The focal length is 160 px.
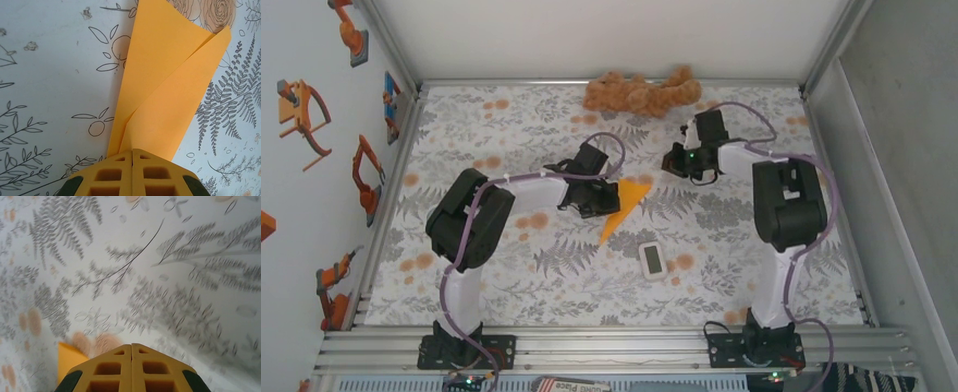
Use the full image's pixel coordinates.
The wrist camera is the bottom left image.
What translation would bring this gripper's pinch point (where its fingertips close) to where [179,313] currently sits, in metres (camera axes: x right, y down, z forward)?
(0.030, -0.022, 0.006)

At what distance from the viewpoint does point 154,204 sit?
0.339ft

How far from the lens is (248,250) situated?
7.7 centimetres

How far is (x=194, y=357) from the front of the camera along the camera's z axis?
0.097 m

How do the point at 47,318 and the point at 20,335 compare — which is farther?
the point at 20,335

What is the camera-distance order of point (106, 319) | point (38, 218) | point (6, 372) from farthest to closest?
point (6, 372) → point (38, 218) → point (106, 319)

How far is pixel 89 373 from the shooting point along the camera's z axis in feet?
0.204

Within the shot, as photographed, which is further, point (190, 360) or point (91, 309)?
point (91, 309)

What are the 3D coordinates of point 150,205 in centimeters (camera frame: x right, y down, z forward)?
(1.3, -5.8, 10.5)

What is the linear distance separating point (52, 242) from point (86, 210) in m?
0.064

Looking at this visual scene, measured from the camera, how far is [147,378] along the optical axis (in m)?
0.059

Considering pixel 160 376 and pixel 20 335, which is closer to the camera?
pixel 160 376

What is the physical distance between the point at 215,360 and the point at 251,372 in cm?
1.6

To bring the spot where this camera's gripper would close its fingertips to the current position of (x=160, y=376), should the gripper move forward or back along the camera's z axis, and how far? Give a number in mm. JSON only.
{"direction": "back", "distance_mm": 33}

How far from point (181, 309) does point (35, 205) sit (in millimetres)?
211

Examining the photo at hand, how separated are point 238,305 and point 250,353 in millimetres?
25

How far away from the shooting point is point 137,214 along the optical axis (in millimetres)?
111

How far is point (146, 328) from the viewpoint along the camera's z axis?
115mm

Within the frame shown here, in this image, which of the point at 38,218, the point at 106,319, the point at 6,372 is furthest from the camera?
the point at 6,372

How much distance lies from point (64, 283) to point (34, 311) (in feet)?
0.288

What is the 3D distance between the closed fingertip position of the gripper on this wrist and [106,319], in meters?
0.051

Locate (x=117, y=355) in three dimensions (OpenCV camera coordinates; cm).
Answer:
(-0.7, 2.9, 7.7)

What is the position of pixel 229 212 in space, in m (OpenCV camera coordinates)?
(0.049, -0.041, 0.080)

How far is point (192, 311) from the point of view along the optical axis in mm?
95

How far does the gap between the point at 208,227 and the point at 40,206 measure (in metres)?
0.193

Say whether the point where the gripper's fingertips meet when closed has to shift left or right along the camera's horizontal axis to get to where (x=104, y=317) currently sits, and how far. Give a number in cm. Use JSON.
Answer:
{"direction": "left", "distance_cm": 2.3}

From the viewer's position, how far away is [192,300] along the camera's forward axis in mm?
94
